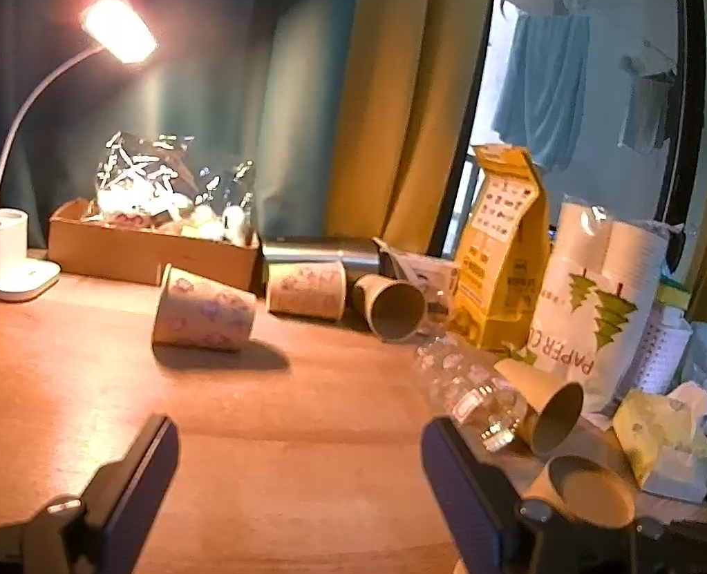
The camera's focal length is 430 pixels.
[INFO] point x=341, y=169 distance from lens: 55 cm
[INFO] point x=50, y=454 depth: 18 cm
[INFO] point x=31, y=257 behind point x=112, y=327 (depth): 7 cm
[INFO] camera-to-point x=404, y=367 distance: 43 cm
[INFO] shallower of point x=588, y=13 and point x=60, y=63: point x=60, y=63
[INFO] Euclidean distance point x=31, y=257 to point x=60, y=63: 26 cm
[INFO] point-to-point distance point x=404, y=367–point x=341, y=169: 28 cm
